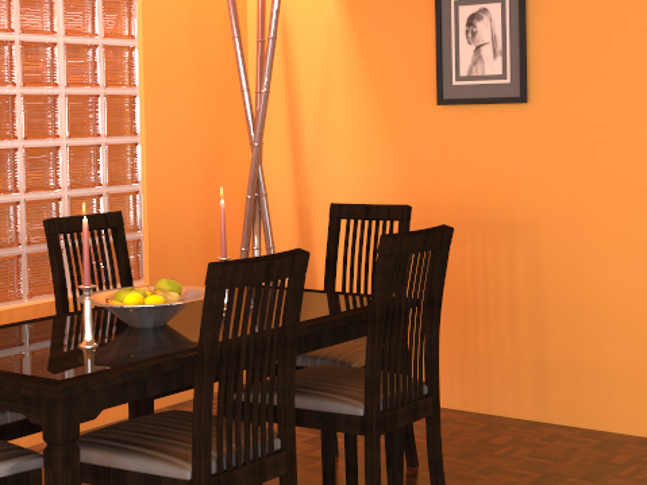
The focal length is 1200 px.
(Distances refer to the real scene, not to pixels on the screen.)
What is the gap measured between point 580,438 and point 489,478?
0.54m

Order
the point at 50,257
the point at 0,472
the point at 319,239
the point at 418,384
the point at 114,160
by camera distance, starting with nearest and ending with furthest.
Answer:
the point at 0,472 → the point at 418,384 → the point at 50,257 → the point at 114,160 → the point at 319,239

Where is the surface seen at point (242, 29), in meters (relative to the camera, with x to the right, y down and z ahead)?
(-0.33, -0.86, 4.80)

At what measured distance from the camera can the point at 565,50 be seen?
398 centimetres

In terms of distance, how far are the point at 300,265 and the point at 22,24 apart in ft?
6.26

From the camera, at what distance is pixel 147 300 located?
9.40 ft

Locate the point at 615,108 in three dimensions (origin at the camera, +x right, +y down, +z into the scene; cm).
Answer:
(96, -44, 389)

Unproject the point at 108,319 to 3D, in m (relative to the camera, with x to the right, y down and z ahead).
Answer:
(-0.54, 0.19, 3.05)

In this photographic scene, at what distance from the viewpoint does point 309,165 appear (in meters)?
4.69

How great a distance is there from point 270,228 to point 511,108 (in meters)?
1.02

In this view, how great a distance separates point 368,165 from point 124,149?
0.91 m

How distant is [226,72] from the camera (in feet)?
15.5

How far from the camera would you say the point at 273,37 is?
4346 millimetres

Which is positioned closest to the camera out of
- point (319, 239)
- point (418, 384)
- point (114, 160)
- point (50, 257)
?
point (418, 384)

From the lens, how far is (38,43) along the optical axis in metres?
4.01

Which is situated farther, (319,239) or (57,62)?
(319,239)

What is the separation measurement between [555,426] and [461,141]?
1044 mm

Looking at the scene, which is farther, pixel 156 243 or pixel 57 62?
pixel 156 243

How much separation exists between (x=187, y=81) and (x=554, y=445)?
6.27ft

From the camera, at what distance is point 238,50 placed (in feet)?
14.5

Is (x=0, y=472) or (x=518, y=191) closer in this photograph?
(x=0, y=472)

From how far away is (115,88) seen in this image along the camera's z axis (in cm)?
429

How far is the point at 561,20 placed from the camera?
13.1 feet
